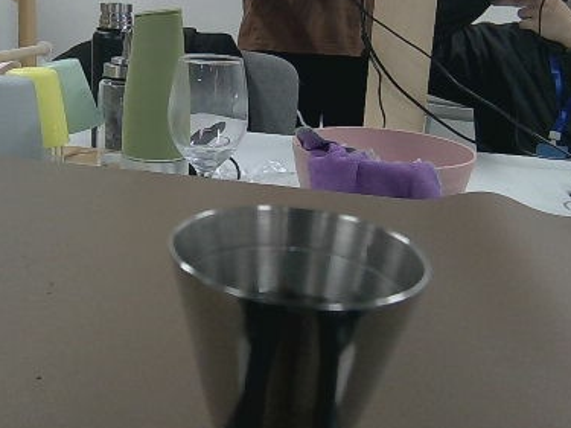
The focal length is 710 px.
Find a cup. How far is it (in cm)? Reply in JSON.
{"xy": [261, 274], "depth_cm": 15.5}
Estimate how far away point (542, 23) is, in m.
1.24
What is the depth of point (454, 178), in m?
0.70
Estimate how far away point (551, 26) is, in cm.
123.6
